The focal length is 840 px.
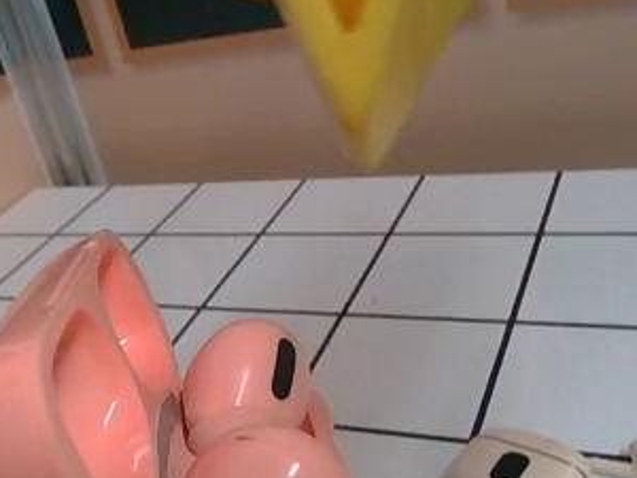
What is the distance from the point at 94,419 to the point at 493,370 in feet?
1.281

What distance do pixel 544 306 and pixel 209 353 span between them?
41.4 centimetres

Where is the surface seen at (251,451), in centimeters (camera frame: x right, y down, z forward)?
(-0.6, 1.8, 6.8)

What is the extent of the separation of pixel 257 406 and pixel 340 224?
537 mm

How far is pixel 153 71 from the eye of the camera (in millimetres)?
789

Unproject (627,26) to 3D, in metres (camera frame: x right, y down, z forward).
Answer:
(0.216, -0.148, 0.635)

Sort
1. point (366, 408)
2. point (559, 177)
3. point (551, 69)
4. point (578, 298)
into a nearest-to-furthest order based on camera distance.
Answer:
point (366, 408) < point (578, 298) < point (559, 177) < point (551, 69)

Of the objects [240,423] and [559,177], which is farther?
[559,177]

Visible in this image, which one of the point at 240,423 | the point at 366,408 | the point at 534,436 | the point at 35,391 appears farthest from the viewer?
the point at 366,408

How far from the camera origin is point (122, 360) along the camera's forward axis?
81 millimetres

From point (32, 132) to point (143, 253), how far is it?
0.874ft

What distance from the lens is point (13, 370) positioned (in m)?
0.058

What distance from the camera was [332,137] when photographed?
2.478 feet

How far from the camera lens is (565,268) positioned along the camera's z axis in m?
0.516

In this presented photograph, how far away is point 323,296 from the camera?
0.538 metres

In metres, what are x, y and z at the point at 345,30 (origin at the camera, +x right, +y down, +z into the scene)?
(0.003, -0.022, 0.093)

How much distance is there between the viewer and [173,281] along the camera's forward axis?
0.595 metres

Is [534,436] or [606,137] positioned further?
[606,137]

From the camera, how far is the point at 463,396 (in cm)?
42.8

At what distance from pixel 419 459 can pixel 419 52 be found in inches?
12.42

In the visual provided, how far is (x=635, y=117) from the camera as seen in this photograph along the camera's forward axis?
2.168 feet
